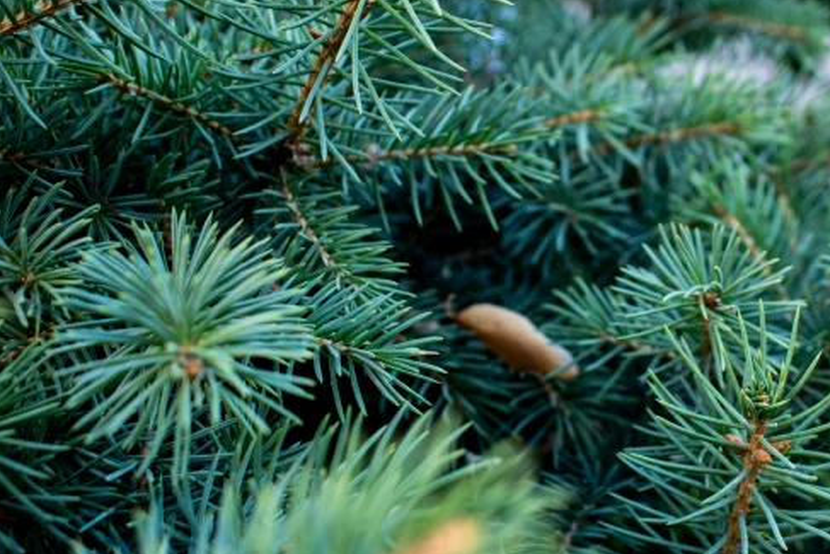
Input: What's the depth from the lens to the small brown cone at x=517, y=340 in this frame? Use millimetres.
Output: 464mm
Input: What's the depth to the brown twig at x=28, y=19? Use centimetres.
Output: 37.9cm
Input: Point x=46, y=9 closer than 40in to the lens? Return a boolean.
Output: True
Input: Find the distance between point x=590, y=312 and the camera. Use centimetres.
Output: 46.9cm
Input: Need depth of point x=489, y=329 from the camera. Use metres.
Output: 0.468m
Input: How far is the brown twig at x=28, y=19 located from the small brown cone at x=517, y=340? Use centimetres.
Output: 20.3cm
